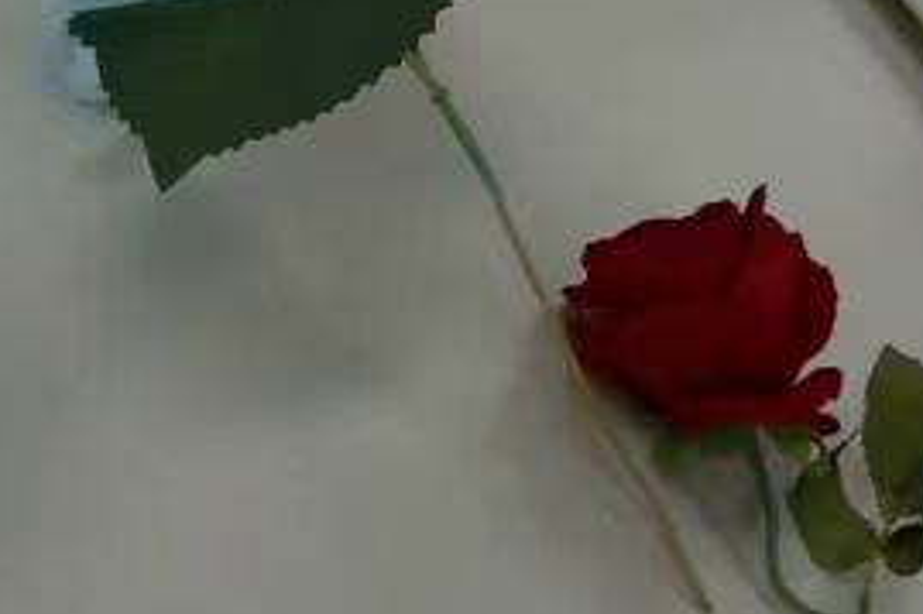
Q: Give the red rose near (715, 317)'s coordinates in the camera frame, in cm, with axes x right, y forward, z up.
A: (8.6, 39.1, -0.1)
